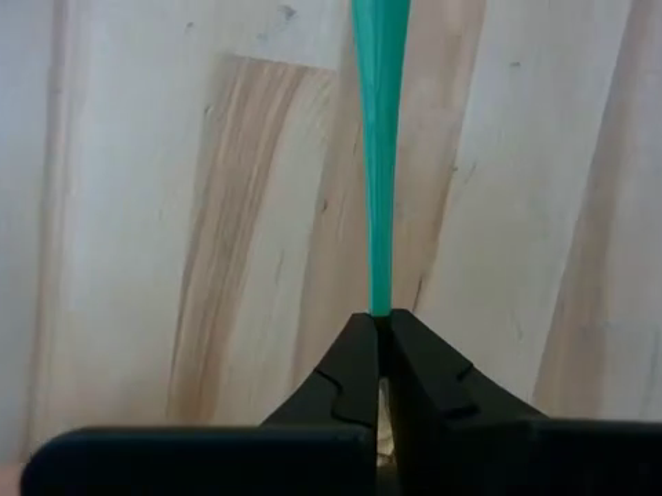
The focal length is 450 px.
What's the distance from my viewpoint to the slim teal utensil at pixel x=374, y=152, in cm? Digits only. 11.2
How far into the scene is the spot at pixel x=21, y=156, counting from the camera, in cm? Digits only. 16.2
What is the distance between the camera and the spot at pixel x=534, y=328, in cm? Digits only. 15.5
